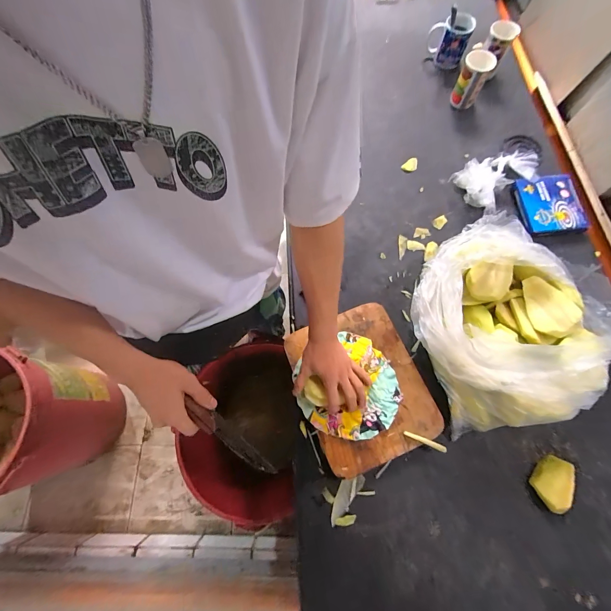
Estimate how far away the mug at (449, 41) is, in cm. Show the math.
Opposite edges: (457, 6), (433, 64)
Real span ~ 18.6 cm
Span in pixels = sqrt((457 - 433)**2 + (64 - 6)**2) = 63 px
Focal length ~ 300 px
Distance = focal length * real span / span in pixels = 300 * 18.6 / 63 = 88.6 cm
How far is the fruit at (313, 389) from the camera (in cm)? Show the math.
Opposite edges: (311, 375), (319, 407)
Real span ~ 6.0 cm
Span in pixels = sqrt((319 - 311)**2 + (407 - 375)**2) = 33 px
Distance = focal length * real span / span in pixels = 300 * 6.0 / 33 = 54.5 cm
